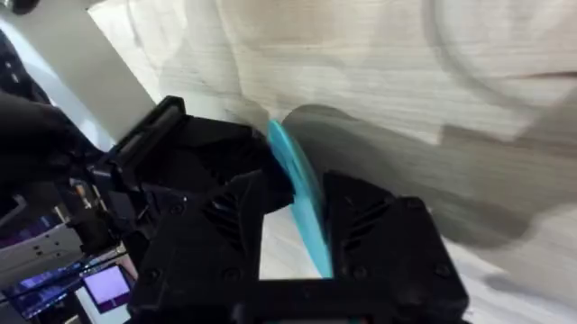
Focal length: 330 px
Distance from the surface at (519,157) to the surface at (527,247)? Tell me briefly.
Straight line: 4.8 centimeters.
Farther one, the surface at (64,158) or the surface at (489,137)? Tell me briefly.
It would be the surface at (64,158).
Distance of the surface at (299,94) from the lens? Tell me briefly.
Depth: 22.6 centimeters.
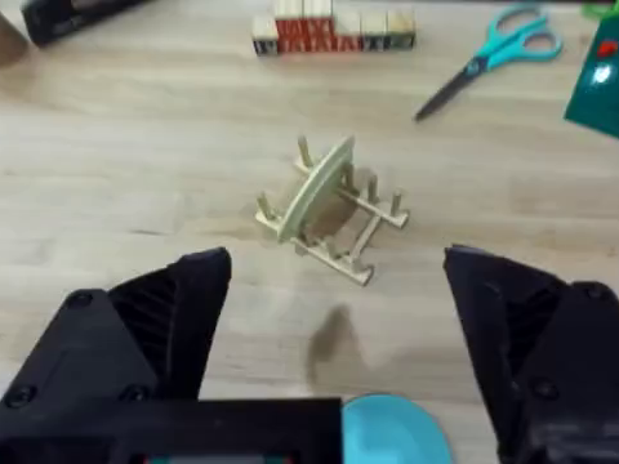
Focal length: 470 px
Distance from the surface at (285,307) to the surface at (14,319)? Tell me briefly.
Straight line: 26.3 centimeters.
Farther one, the surface at (257,389) or the surface at (283,163)? Tell me briefly.
It would be the surface at (283,163).
Distance of the surface at (124,141) from the lens? Tell me briefly.
Depth: 52.6 centimeters.
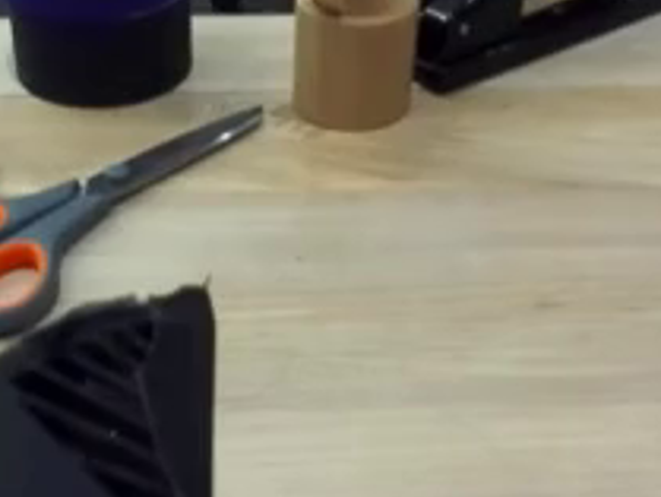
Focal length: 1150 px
Distance from the surface at (532,349) to the surface at (400,87)? Tell me briefly.
Straight line: 17.0 centimeters.
Farther one, the surface at (532,349) or the surface at (270,172)? Tell me briefly.
It would be the surface at (270,172).
Distance of the surface at (191,264) from the lens? Tell me briefly.
Depth: 47.3 centimeters.
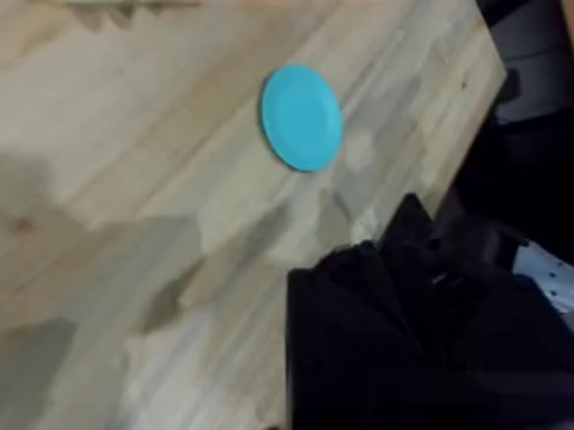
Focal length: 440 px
Distance from the surface at (78,325) to the surface at (267,86)? Tell me briefly.
Straight line: 27.8 centimeters.
Farther one, the surface at (267,86) or the surface at (104,411)? Tell me briefly.
It would be the surface at (267,86).
Distance of the surface at (78,325) from the lens? Tell me briefly.
Depth: 31.6 centimeters.
